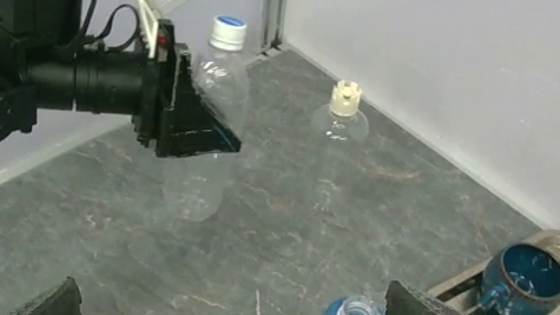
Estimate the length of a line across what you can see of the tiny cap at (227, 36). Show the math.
Physical size ≈ 3.0 cm
Endpoints: (224, 50), (233, 16)
Size in pixels = √((233 − 224)² + (50 − 16)²) = 35 px
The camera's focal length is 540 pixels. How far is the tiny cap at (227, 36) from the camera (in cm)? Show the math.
Depth = focal length × physical size / size in pixels = 540 × 3.0 / 35 = 46.3 cm
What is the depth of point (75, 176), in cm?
76.2
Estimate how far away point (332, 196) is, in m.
0.75
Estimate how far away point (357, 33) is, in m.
0.87
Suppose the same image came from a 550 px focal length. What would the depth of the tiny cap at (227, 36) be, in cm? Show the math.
Depth = focal length × physical size / size in pixels = 550 × 3.0 / 35 = 47.1 cm
